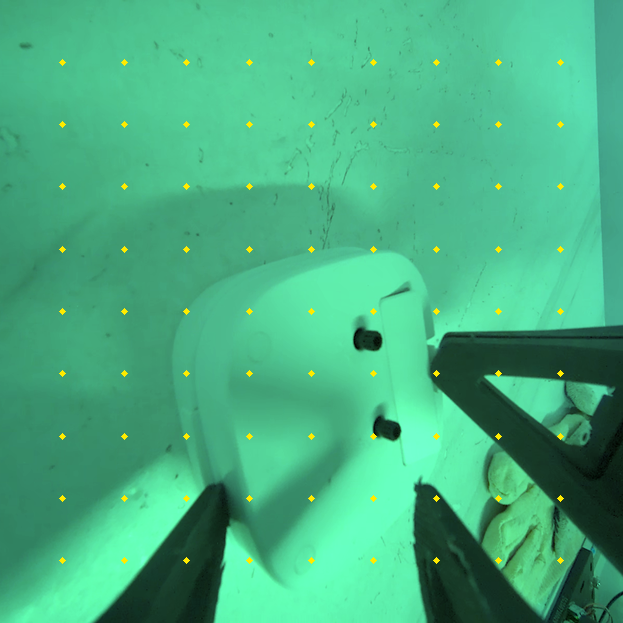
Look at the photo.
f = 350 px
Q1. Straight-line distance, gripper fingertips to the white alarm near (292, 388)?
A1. about 31 millimeters

